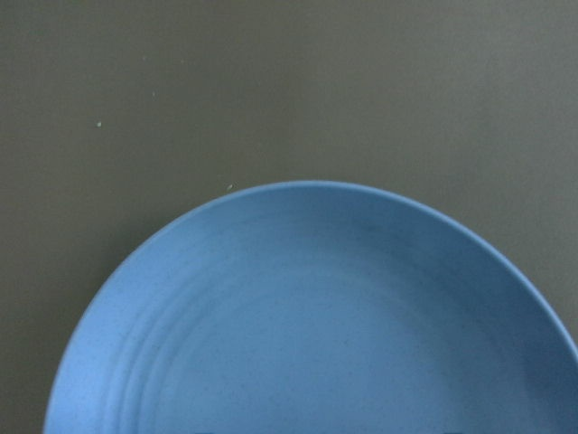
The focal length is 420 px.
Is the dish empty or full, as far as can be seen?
Empty, as far as visible
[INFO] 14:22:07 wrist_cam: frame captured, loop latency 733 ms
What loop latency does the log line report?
The log line reports a loop latency of 733 ms.
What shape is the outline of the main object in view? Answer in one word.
Round
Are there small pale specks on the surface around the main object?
Yes, a few small pale specks are scattered on the surface.
Distance of the brown table at pixel <270, 80> from the lens?
~22.6 centimetres
